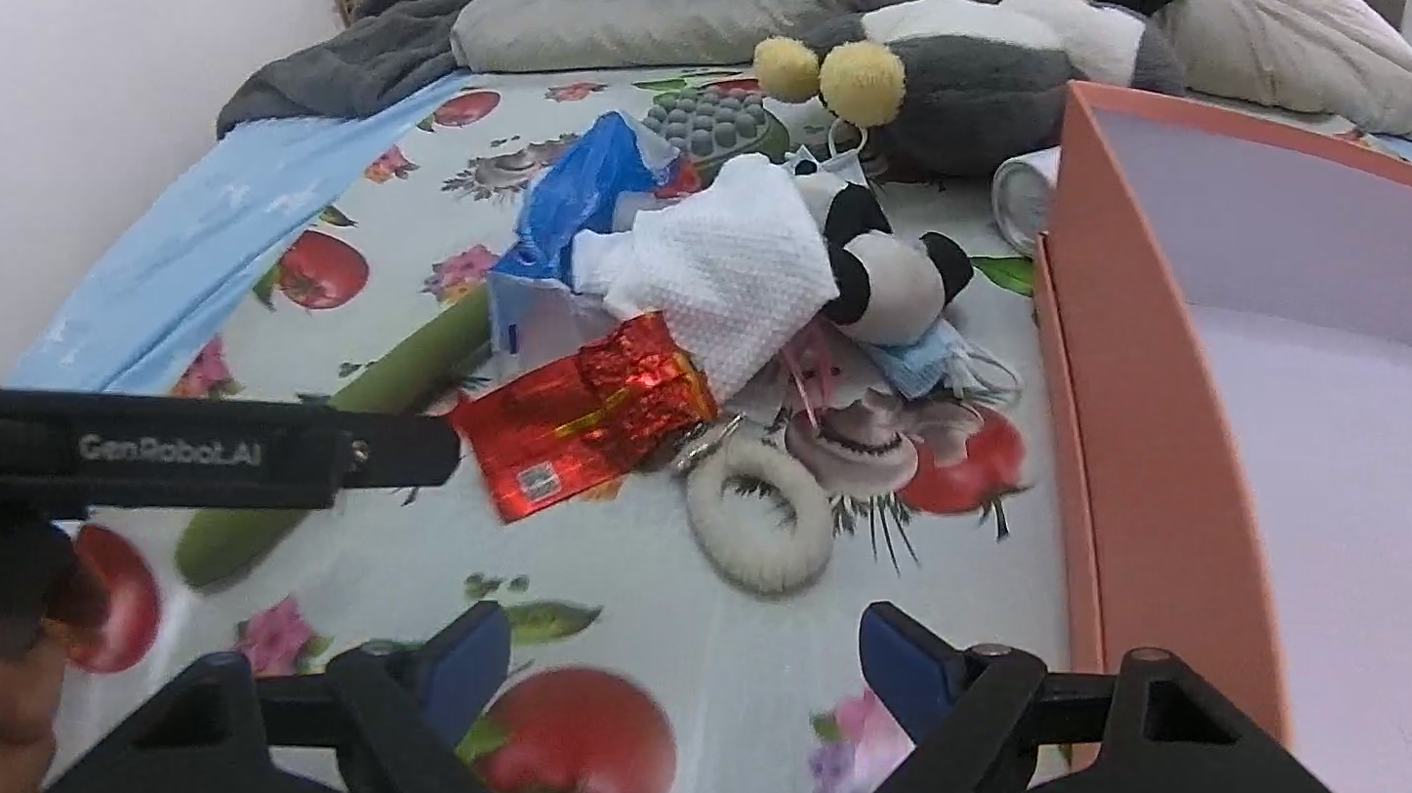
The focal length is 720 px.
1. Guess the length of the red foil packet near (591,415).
about 102 mm
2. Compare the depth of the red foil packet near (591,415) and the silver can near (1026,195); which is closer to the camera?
the red foil packet
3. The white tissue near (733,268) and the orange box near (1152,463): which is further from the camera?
the white tissue
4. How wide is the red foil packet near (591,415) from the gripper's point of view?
about 58 mm
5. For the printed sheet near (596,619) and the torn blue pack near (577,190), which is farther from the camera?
the torn blue pack
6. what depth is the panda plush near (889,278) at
about 300 mm
